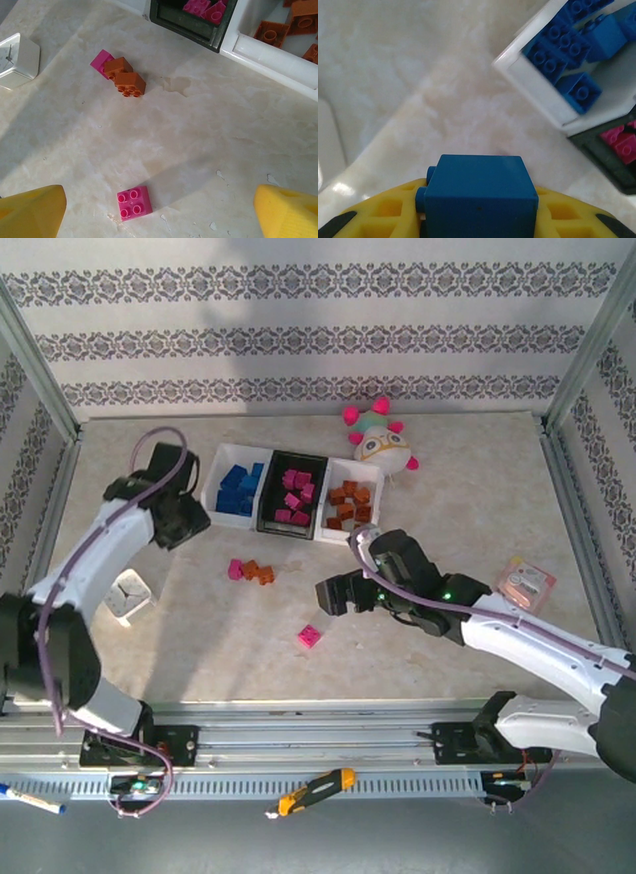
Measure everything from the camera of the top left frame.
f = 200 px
The distance from the camera to the pink brick @ (x=134, y=203) is 0.219 m.
The real-world width of the pink brick @ (x=134, y=203) is close to 0.036 m.
